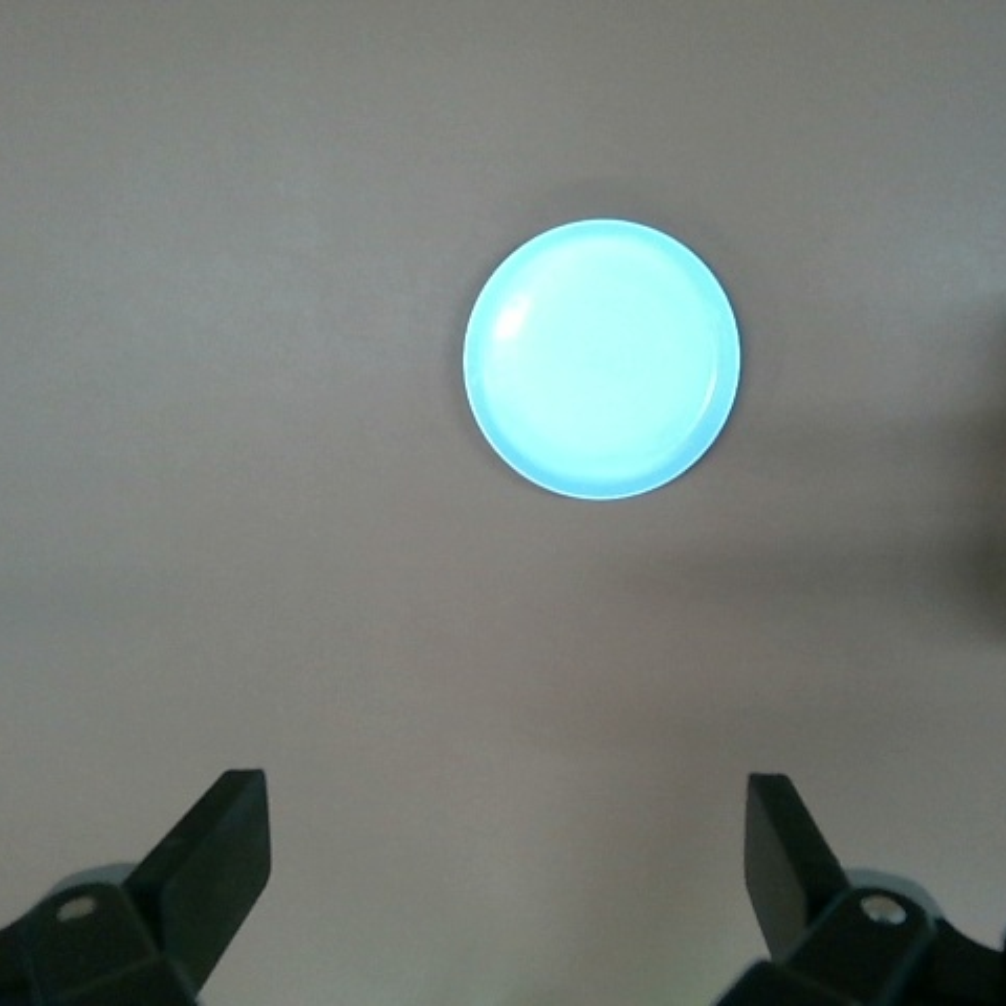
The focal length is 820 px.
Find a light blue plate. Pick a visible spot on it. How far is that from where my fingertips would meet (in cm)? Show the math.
Where the fingertips would meet: at (507, 819), depth ~ 16.4 cm
Light blue plate: at (600, 355), depth ~ 56.0 cm
Forward = object depth - fingertip depth = 56.0 - 16.4 = 39.6 cm
Right of the fingertips ~ 4.0 cm
Down from the fingertips ~ -17.0 cm
Straight-line distance = sqrt(forward**2 + right**2 + down**2) = sqrt(39.6**2 + 4.0**2 + (-17.0)**2) = 43.3 cm
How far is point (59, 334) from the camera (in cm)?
57.5
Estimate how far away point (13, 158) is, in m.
0.55
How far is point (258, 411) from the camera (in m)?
0.58
